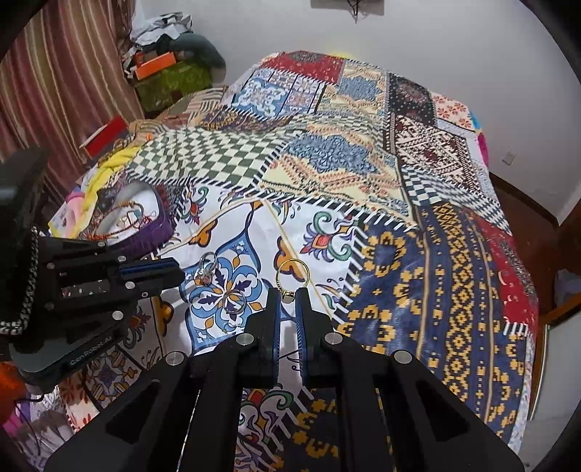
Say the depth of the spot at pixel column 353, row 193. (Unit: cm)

21.5 cm

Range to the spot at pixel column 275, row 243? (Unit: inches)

7.8 in

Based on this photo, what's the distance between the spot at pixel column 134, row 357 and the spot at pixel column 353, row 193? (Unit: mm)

267 mm

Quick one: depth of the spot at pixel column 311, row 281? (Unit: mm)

183 mm

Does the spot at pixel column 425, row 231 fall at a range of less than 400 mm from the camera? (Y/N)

Y

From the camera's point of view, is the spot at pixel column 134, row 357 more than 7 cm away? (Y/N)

Y

